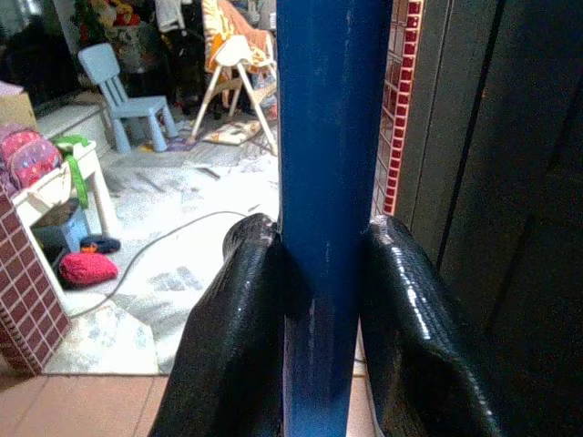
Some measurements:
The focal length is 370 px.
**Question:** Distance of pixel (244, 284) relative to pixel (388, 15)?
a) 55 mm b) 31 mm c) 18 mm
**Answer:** a)

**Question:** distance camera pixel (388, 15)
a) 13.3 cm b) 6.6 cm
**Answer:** b)

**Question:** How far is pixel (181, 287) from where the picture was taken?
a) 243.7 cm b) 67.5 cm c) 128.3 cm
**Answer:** c)

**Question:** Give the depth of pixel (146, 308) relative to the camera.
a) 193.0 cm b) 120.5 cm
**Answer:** b)

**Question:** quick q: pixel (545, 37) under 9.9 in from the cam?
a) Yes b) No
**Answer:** b)

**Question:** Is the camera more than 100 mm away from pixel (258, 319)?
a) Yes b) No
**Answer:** b)

